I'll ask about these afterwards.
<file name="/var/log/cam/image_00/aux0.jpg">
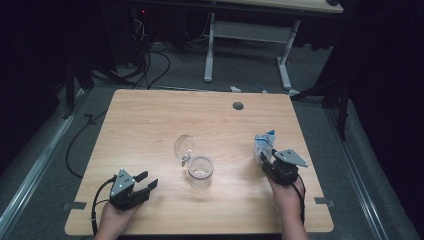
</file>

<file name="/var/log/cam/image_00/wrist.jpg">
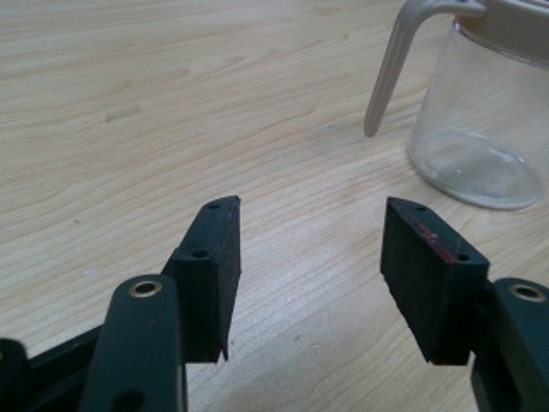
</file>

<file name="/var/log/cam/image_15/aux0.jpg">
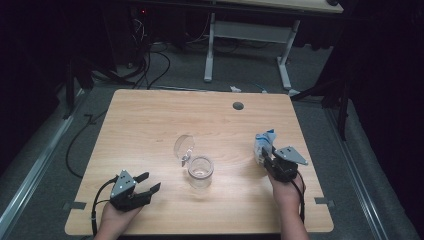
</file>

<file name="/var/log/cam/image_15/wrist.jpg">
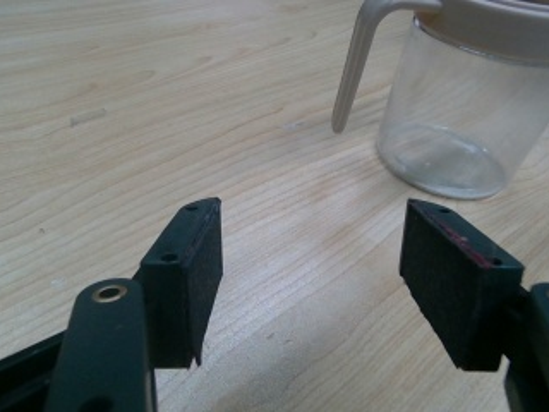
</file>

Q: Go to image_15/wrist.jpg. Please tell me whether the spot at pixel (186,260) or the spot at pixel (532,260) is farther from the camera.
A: the spot at pixel (532,260)
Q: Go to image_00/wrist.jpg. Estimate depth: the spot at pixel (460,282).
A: 7.5 centimetres
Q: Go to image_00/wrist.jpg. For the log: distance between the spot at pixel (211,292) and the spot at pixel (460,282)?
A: 5.0 centimetres
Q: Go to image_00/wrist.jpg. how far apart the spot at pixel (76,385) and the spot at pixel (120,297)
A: 1.5 centimetres
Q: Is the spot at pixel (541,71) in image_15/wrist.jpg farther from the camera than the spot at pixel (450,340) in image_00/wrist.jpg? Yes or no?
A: yes
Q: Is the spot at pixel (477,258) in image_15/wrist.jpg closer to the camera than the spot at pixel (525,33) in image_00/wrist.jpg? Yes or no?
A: yes
